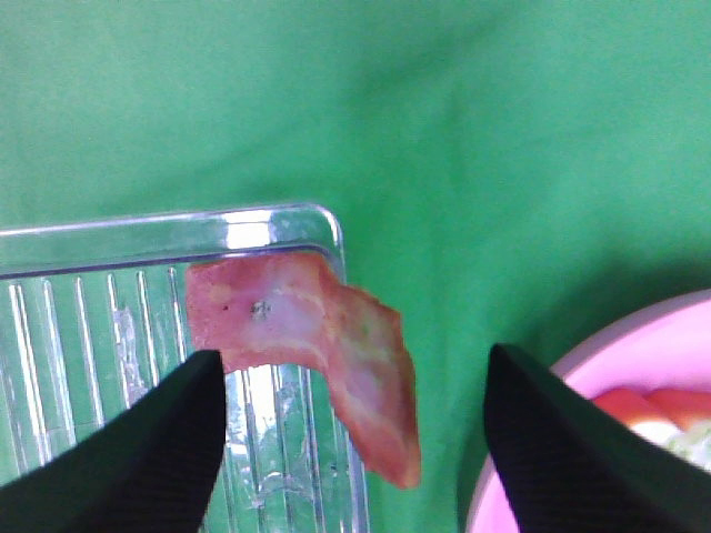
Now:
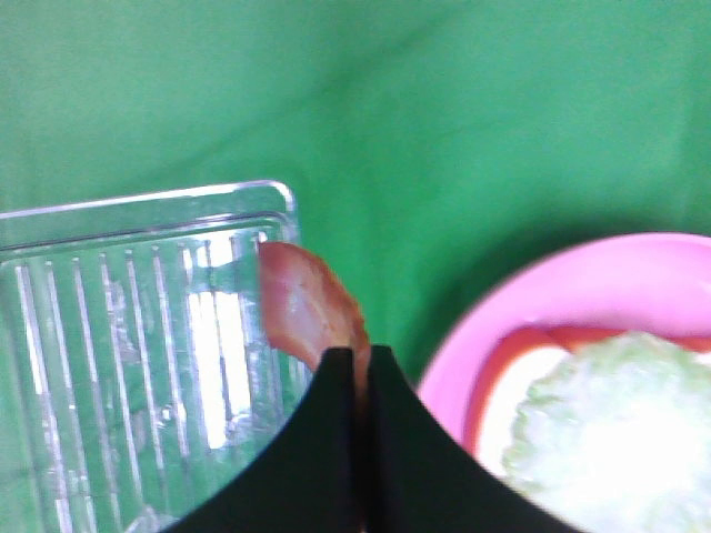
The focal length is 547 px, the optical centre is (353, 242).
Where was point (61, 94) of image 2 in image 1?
[69, 88]
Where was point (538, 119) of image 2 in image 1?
[643, 130]
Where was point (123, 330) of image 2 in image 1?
[134, 366]
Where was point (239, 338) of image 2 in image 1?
[269, 382]
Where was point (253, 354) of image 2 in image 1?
[285, 402]
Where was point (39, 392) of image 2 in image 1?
[35, 433]
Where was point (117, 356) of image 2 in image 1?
[126, 396]
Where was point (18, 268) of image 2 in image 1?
[11, 288]
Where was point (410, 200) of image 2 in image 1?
[478, 225]
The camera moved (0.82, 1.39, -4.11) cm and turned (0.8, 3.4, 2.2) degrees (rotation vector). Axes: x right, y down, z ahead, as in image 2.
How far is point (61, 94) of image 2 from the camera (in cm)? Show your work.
In image 1: (69, 88)
Lens distortion: small
Without the rotation = (69, 88) rotated by (-0.8, -3.4, -2.2) degrees = (22, 103)
Parallax in x = 22 - 61 = -39 px
Pixels from centre = 22 - 353 = -331 px
Depth = (focal length * move right - pixels from centre * move ahead) / parallax = (547 * 0.82 - (-331) * (-4.11)) / (-39) = (448.54 - 1360.41) / (-39) = -911.87 / (-39) = 23.4 cm
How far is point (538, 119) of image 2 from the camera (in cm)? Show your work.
In image 1: (643, 130)
Lens distortion: small
Without the rotation = (643, 130) rotated by (-0.8, -3.4, -2.2) degrees = (598, 131)
Parallax in x = 598 - 538 = 60 px
Pixels from centre = 598 - 353 = 245 px
Depth = (focal length * move right - pixels from centre * move ahead) / parallax = (547 * 0.82 - 245 * (-4.11)) / 60 = (448.54 - (-1006.95)) / 60 = 1455.49 / 60 = 24.3 cm
